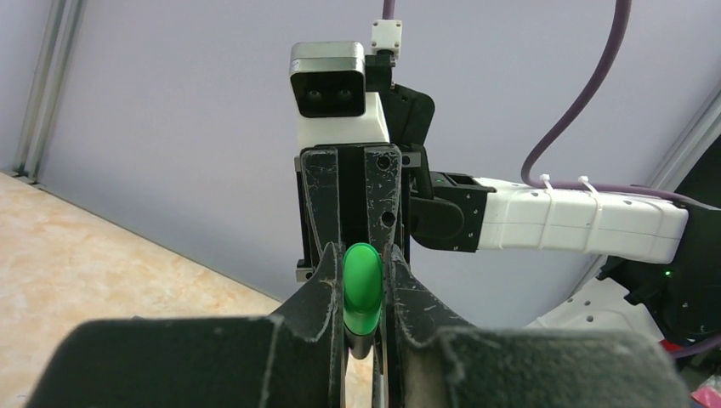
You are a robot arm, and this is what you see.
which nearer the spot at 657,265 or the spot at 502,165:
the spot at 657,265
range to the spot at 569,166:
62.9 centimetres
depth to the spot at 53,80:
63.3 centimetres
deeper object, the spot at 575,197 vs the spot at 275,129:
the spot at 275,129
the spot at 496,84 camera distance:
60.3 centimetres
